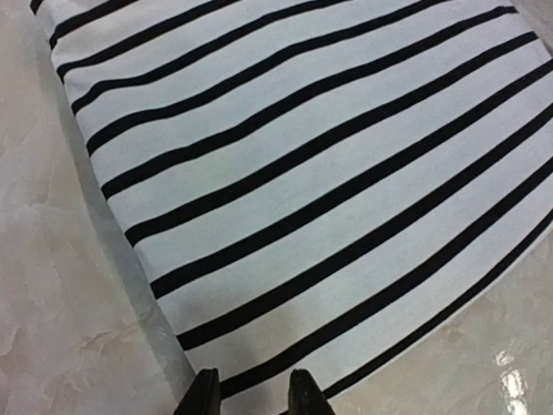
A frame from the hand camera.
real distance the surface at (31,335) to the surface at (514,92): 23.0 cm.
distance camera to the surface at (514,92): 14.8 cm.
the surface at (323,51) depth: 13.9 cm.
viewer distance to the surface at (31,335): 11.5 cm.
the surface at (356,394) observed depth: 12.8 cm.
